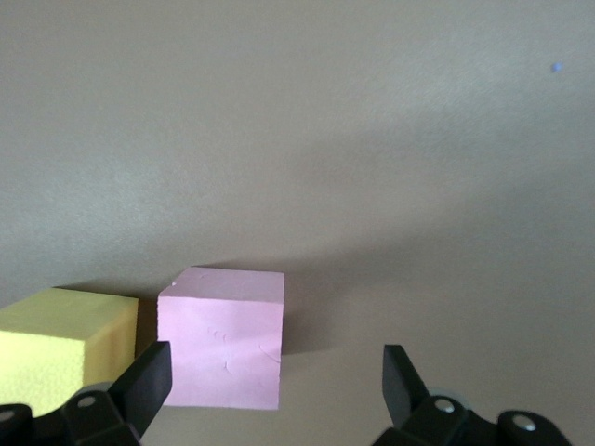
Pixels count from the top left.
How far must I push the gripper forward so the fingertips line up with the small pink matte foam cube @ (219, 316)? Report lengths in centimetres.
Roughly 1.9 centimetres ahead of the tips.
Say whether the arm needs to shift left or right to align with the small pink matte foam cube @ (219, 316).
Left, as far as I can tell.
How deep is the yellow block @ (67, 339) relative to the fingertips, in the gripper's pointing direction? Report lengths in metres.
Looks like 0.014 metres.
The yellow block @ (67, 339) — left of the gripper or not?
Yes
